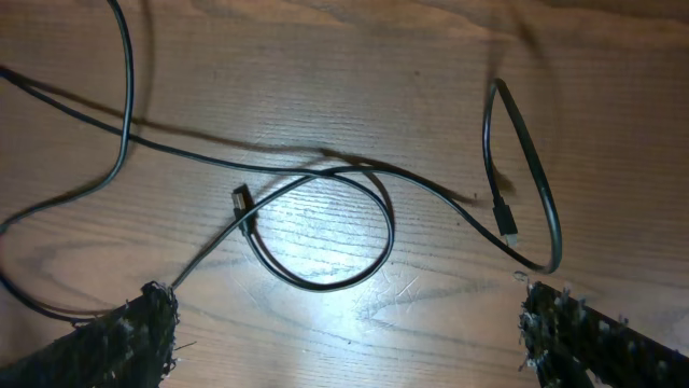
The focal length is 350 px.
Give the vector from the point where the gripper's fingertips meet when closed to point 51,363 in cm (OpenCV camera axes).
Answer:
(-5.0, -0.5, -3.5)

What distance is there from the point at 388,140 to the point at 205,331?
9.60 inches

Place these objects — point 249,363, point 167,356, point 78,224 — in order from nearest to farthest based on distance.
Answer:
point 167,356 → point 78,224 → point 249,363

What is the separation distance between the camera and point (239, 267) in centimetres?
29.6

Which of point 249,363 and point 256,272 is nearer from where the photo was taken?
point 256,272

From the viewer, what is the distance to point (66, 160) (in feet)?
0.898

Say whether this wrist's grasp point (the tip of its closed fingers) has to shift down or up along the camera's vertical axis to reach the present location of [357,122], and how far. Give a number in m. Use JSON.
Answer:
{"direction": "up", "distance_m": 0.084}

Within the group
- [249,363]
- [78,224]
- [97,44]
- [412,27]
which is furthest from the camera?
[249,363]

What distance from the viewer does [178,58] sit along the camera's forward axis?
0.239 meters

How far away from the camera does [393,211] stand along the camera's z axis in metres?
0.266

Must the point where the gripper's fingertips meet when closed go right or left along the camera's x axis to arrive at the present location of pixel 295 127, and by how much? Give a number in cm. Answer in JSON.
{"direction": "left", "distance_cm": 3.2}

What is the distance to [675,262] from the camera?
26.0 centimetres

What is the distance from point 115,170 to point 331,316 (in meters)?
0.212

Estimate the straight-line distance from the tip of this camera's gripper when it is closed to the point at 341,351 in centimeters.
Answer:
25.1

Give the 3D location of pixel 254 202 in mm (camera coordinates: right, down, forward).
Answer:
(-68, 8, 273)

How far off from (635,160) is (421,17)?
0.576ft

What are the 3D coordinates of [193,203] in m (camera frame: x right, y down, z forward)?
(-0.118, 0.009, 0.278)

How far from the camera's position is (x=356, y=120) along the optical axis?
0.800 feet

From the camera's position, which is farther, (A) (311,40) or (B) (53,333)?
(B) (53,333)

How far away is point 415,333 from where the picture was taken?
0.305 meters

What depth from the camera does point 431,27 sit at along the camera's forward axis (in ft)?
0.719

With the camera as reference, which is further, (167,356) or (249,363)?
(249,363)

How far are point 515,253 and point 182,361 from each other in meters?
0.323

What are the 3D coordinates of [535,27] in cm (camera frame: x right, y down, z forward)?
(12.0, -10.2, 21.4)

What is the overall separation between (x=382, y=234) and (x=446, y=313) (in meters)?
0.092

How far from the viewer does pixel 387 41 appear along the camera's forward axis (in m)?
0.225

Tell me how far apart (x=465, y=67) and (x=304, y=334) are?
25.5 cm
